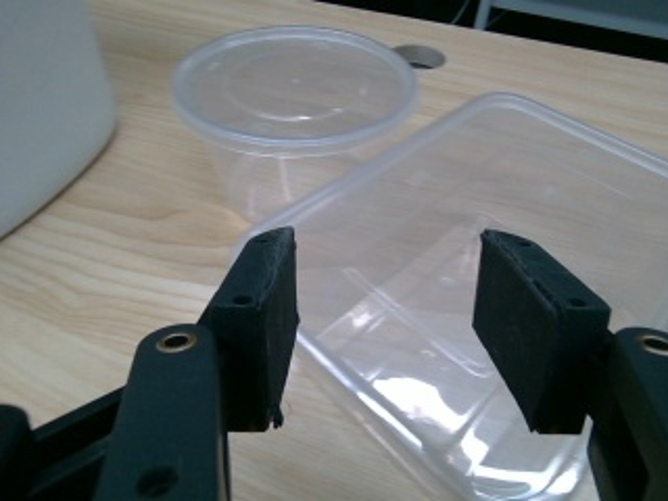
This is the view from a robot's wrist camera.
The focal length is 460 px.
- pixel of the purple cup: not visible
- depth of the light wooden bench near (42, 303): 21.0 cm
